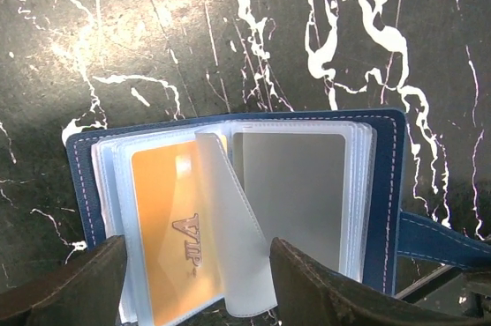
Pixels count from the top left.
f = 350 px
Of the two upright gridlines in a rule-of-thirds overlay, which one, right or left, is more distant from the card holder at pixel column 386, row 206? Left.
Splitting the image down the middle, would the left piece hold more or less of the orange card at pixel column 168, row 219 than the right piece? More.
